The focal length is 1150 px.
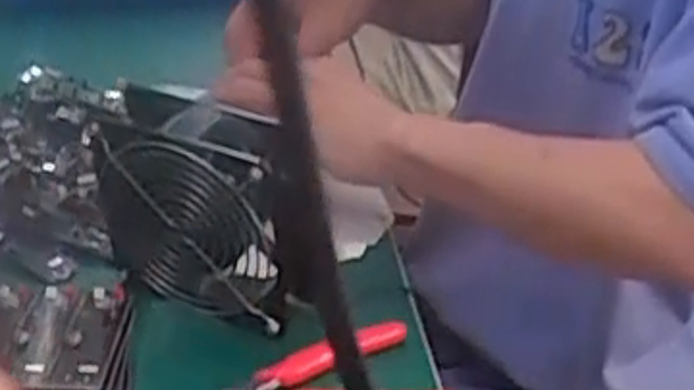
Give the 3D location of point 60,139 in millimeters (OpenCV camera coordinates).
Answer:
(-199, -39, 790)

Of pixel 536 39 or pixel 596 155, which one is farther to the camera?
pixel 536 39

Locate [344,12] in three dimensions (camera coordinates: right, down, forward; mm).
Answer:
(-3, -137, 877)

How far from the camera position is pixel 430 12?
0.941 m

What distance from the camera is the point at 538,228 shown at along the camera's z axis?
24.26 inches

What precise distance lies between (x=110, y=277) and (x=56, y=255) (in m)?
0.040

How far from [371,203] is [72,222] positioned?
19.6cm

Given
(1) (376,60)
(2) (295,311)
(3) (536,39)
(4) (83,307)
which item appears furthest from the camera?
(1) (376,60)

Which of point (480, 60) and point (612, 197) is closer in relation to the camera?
point (612, 197)

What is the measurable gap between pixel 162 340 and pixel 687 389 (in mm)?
357

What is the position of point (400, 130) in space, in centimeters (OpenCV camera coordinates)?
(3.1, -3.8, 69.4)

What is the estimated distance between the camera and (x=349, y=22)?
88.9 centimetres

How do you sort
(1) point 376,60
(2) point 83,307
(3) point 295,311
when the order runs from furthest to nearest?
(1) point 376,60 → (3) point 295,311 → (2) point 83,307

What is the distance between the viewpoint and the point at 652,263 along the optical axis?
0.609 metres

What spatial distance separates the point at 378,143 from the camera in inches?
26.78

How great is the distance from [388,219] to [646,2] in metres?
0.211

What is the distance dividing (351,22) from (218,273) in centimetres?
30.9

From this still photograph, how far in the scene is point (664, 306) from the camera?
75.4 cm

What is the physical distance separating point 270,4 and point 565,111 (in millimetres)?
240

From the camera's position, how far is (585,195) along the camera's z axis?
60.8cm

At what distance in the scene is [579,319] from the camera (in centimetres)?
79.0

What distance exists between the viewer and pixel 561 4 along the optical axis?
0.707 meters

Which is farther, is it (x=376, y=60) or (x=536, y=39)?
(x=376, y=60)
